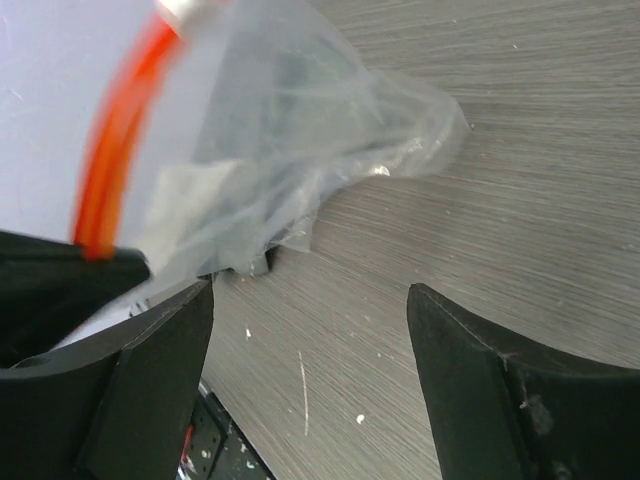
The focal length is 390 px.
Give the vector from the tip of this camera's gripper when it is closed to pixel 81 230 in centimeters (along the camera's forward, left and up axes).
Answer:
(3.9, 11.0, 2.5)

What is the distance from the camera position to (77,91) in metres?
0.603

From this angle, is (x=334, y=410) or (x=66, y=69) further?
(x=66, y=69)

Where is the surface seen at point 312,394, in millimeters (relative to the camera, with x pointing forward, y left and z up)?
(380, 2, -145)

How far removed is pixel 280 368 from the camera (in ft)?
1.384

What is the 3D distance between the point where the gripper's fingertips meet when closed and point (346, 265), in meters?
0.230

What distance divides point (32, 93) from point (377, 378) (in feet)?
2.045

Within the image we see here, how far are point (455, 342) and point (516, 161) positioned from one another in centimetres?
22.4

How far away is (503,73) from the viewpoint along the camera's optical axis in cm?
29.5

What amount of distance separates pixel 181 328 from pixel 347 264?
271 millimetres

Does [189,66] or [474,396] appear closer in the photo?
[474,396]

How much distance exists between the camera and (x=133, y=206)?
69.7cm

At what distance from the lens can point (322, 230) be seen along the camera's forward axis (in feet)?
1.349

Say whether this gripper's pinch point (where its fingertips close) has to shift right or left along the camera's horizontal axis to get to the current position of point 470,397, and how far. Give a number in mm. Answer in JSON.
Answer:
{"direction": "right", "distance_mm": 38}

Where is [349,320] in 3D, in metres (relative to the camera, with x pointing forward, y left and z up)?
(0.363, -0.032, -0.070)

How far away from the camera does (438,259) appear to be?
0.308 m

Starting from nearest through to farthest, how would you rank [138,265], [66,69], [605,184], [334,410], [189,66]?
[138,265], [605,184], [334,410], [66,69], [189,66]

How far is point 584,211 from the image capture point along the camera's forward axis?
0.789ft

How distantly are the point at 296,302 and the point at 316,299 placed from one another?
3.1cm

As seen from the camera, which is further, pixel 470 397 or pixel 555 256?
pixel 555 256

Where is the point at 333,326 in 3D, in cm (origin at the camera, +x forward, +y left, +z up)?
(37.6, -1.8, -7.8)

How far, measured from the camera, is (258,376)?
0.446 meters

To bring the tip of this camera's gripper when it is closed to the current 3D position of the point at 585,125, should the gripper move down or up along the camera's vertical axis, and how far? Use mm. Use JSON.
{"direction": "up", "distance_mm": 94}

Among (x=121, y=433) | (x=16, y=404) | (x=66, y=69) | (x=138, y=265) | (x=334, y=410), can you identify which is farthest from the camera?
(x=66, y=69)

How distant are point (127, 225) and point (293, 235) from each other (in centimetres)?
40.4

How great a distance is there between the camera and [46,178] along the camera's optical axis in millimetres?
613

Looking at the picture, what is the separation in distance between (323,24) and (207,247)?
1.031 ft
